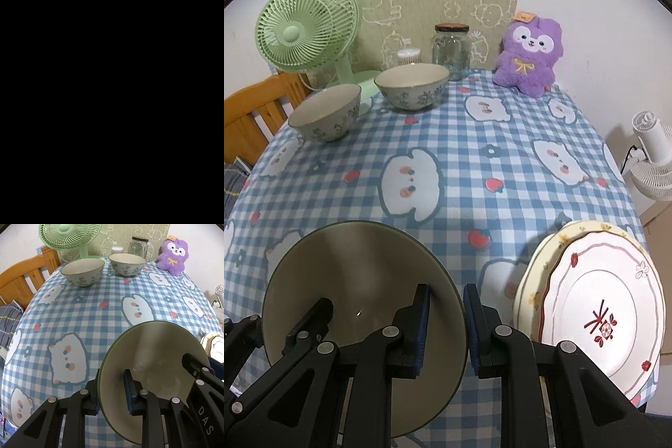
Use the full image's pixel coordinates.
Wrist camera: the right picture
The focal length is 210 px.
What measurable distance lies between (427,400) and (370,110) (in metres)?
0.430

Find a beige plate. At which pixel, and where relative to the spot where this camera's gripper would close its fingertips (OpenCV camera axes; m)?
(353,275), offset (-0.068, -0.007, 0.012)

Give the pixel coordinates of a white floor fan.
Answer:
[660,159]

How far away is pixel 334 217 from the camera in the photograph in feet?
0.756

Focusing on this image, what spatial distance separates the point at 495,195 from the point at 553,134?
0.642 feet

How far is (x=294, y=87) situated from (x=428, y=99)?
18.23 inches

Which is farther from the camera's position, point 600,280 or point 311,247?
point 600,280

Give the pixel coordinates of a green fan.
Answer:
[309,37]

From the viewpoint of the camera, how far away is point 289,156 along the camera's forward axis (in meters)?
0.288

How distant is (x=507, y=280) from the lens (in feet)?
0.655

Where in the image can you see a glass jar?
[451,50]

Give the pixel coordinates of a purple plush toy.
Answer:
(527, 51)

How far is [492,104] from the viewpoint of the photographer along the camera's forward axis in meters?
0.355

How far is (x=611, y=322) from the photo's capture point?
150mm

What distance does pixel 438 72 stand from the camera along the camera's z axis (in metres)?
0.308

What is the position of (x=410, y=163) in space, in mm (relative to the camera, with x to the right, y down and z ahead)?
(-49, -80, 271)

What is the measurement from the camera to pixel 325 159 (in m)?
0.280

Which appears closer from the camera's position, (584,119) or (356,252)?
(356,252)

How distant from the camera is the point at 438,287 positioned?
10.7 centimetres

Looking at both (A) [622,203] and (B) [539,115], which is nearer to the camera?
(A) [622,203]

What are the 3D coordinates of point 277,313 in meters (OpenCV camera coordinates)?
(-0.111, 0.057, 0.096)

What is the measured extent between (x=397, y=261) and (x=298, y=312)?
8.4 centimetres
